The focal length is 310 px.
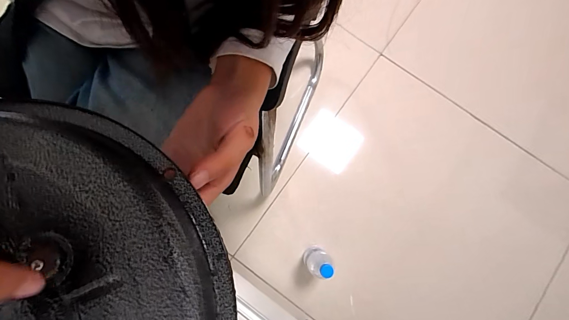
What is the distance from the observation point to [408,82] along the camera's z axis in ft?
4.536

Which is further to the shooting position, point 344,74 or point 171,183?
point 344,74

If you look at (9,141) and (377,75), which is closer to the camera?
(9,141)

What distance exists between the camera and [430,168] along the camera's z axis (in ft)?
4.468

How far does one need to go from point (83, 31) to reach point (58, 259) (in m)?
0.296

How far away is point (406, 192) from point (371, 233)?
27.8 cm

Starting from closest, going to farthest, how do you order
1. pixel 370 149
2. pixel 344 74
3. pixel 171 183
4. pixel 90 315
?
pixel 90 315 < pixel 171 183 < pixel 344 74 < pixel 370 149

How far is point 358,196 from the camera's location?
1.666 metres

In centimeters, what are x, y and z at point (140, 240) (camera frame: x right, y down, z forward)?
(-7.2, 4.0, 15.2)

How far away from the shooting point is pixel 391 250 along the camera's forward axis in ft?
4.701

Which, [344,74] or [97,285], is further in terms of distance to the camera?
[344,74]

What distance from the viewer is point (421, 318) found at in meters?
1.254

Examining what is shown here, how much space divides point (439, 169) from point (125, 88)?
4.228 ft

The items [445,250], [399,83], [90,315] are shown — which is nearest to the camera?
[90,315]

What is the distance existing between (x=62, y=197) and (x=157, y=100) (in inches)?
8.06

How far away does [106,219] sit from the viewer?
0.504ft

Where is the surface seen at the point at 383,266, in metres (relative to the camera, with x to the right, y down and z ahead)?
(0.463, 0.498, 1.440)

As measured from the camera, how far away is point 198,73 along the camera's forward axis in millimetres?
333

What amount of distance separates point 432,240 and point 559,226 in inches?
17.77

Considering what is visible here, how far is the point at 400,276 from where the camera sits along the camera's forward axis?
1376 mm

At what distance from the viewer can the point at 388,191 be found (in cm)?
150.0

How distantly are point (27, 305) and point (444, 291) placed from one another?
1.397 meters

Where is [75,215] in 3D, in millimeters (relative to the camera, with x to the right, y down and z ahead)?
(-104, 28, 152)
